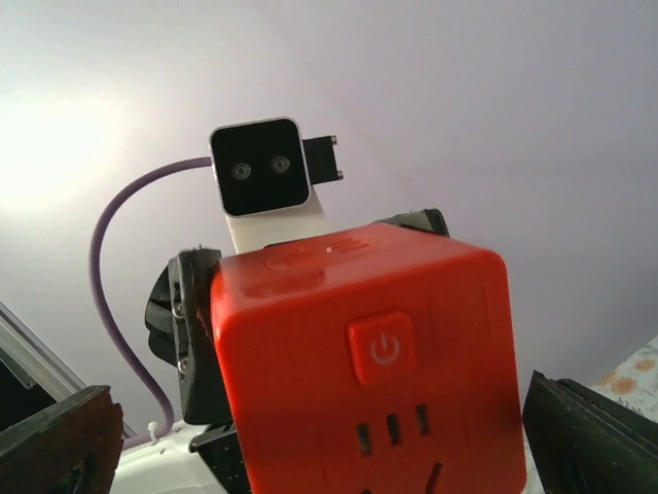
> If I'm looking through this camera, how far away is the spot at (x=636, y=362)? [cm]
57.7cm.
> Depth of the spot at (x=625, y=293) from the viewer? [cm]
64.3cm.
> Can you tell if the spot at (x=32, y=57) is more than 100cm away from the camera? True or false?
False.
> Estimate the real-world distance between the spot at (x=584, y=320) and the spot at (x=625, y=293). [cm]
7.0cm.
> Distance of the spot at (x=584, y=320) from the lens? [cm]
64.9cm.
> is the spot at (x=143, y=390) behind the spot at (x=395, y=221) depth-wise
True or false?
True.
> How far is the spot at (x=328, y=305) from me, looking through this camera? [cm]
7.7cm.
